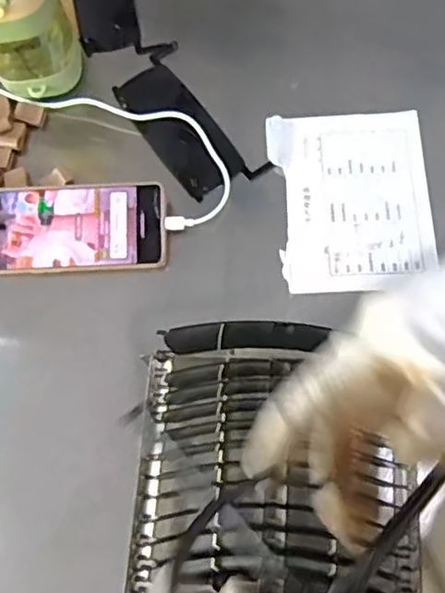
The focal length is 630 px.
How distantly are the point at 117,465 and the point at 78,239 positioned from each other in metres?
0.192

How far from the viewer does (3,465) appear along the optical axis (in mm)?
514

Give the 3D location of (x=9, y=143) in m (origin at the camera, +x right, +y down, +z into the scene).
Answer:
(-0.198, -0.144, 0.601)

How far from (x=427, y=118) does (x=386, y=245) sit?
0.146 m

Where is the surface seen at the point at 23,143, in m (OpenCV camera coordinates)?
(-0.186, -0.145, 0.603)

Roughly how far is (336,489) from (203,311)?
0.807 m

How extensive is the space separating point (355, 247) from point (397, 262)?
0.038m

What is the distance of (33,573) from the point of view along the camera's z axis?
49.2 cm

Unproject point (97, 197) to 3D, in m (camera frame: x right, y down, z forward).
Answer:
(-0.108, -0.087, 0.554)

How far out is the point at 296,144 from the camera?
572mm

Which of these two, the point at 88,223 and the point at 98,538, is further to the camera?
the point at 88,223

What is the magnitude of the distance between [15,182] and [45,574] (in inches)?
13.04

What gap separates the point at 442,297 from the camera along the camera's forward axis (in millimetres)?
234

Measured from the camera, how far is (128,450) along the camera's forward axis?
54.3cm

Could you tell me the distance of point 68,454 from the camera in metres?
0.524

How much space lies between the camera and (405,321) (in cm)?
23.1

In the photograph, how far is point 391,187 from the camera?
54.9cm

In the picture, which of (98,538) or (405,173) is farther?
(405,173)

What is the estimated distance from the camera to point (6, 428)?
52.2cm

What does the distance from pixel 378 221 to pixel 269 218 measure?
1.687 ft
